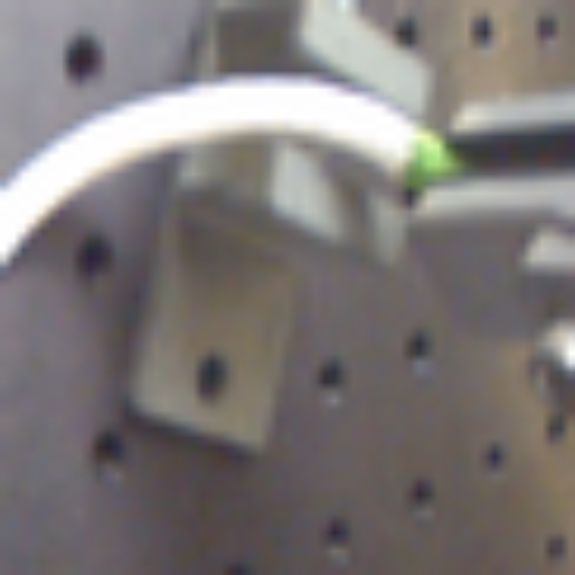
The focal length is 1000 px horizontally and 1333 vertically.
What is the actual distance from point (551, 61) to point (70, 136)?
0.438ft

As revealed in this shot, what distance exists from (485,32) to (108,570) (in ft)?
0.412

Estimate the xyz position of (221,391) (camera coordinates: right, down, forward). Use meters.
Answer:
(-0.012, 0.014, 0.179)

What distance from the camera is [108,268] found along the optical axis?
165 mm

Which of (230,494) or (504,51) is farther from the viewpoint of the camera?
(504,51)

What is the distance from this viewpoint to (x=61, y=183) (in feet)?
0.491

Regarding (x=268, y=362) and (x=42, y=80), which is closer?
(x=42, y=80)

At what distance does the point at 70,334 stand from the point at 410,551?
92 millimetres

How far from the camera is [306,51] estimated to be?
15.4 centimetres

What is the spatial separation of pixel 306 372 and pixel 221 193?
0.146 feet

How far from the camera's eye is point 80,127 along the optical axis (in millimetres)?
160

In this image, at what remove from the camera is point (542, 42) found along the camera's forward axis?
237 mm

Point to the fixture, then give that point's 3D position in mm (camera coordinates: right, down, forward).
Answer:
(259,136), at (-4, -18, 156)

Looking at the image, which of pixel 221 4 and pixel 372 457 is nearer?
pixel 221 4

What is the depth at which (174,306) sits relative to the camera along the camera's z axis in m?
0.170

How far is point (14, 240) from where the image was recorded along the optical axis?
14.7cm

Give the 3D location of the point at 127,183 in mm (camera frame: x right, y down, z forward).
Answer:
(-27, -13, 166)

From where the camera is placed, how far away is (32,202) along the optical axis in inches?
5.83
